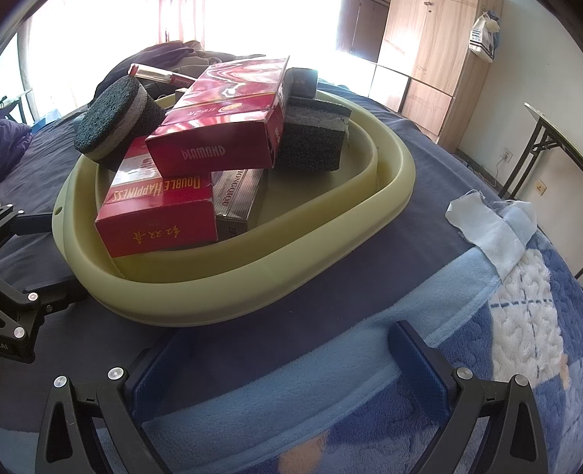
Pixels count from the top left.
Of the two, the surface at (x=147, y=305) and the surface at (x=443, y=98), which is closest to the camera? Pretty sure it's the surface at (x=147, y=305).
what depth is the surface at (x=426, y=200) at About 0.197m.
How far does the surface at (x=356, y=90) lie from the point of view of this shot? About 1.815m.
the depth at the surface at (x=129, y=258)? About 0.100m.
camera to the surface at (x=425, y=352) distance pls The surface at (x=425, y=352) sits about 0.077m away.
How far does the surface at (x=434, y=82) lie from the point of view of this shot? It's about 1.201m away.
